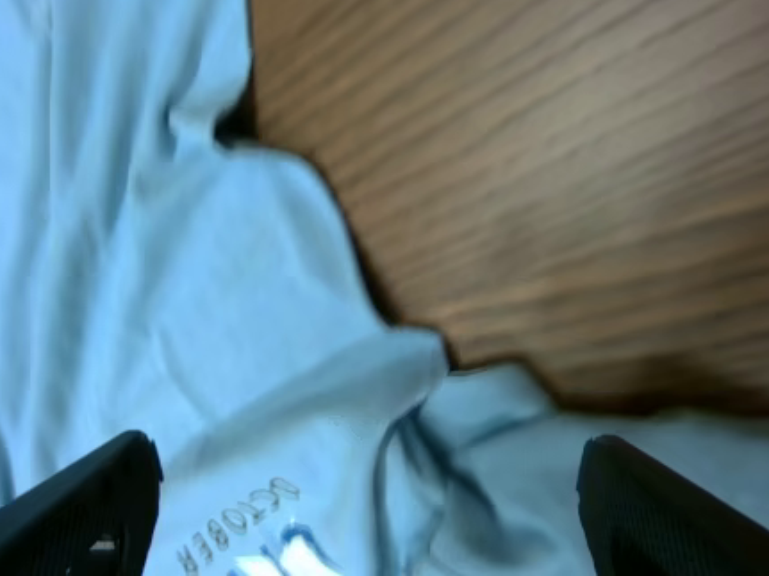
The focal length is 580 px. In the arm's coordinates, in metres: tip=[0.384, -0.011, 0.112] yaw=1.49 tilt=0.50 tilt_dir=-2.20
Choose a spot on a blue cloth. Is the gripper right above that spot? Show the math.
Blue cloth: pixel (81, 280)
Where the gripper would land: (516, 297)
Offset right in the image ≈ -0.229 m
Offset up in the image ≈ -0.018 m (as if seen from straight overhead; perspective puts the point's pixel above the landing spot)
Image right, in the arm's axes = (cos(yaw), sin(yaw)) = (cos(1.49), sin(1.49)) = (0.081, 0.997)
Image up, in the arm's axes = (-sin(yaw), cos(yaw)) = (-0.997, 0.081)
Move = offset right * image right + offset up * image up = -0.229 * (0.081, 0.997) + (-0.018) * (-0.997, 0.081) = (-0.001, -0.230) m
New position = tip + move = (0.384, -0.011) + (-0.001, -0.230) = (0.383, -0.241) m
Length of the move = sqrt((-0.001)^2 + (-0.230)^2) = 0.230 m
Lined up (within 0.02 m)? 0.230 >= 0.02, so no
